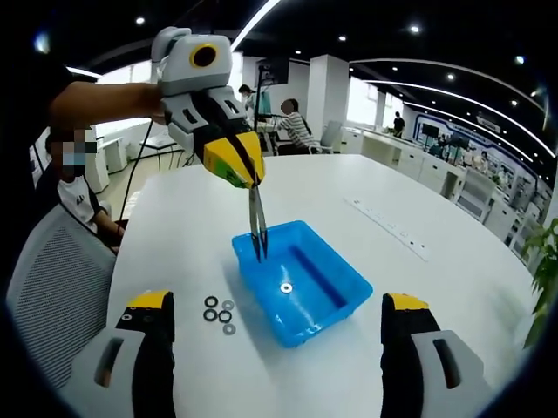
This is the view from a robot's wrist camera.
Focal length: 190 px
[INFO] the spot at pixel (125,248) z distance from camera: 10.4 inches
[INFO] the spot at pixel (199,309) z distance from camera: 7.9 inches
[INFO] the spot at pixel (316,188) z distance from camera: 21.8 inches
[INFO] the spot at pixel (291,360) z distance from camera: 6.1 inches
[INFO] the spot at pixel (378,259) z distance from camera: 11.9 inches
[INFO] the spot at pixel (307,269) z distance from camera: 10.9 inches
